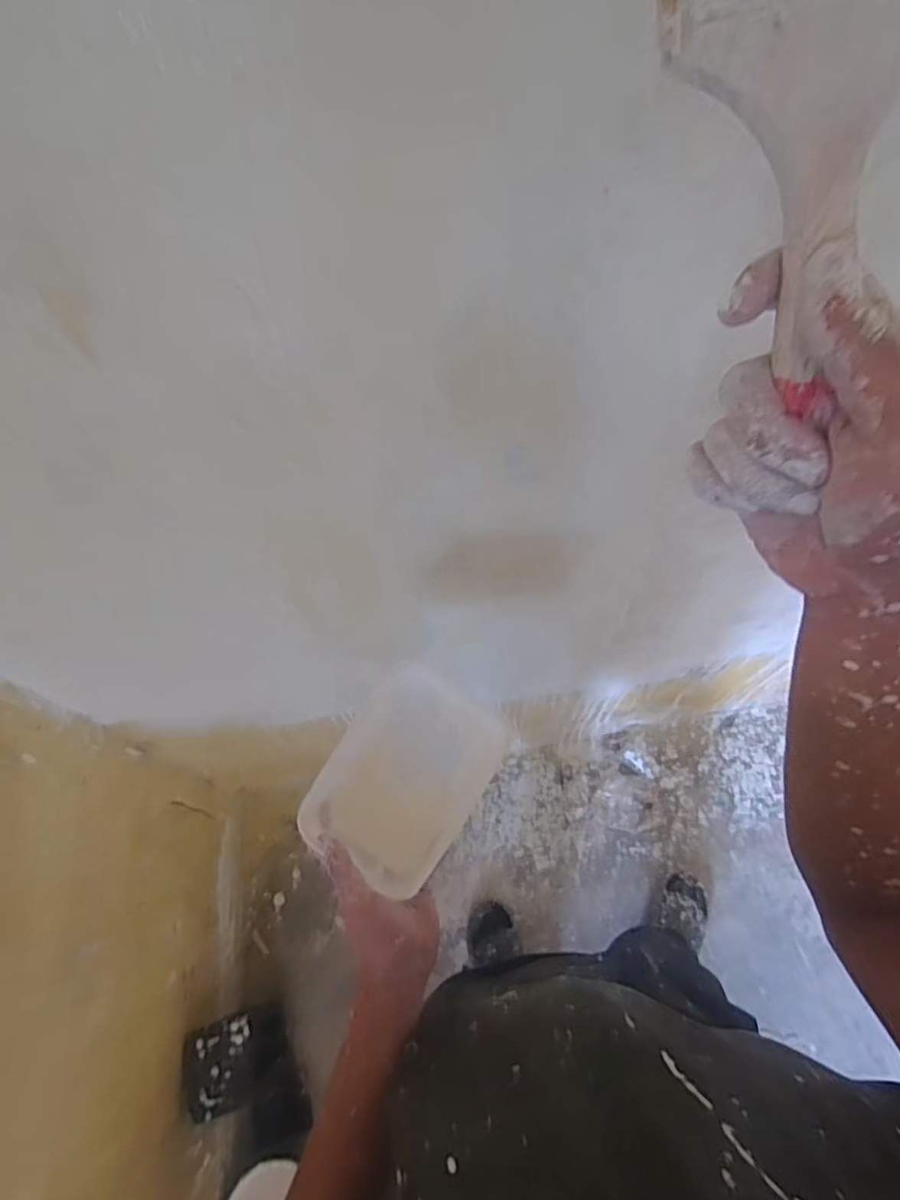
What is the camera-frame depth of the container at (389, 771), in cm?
50.3
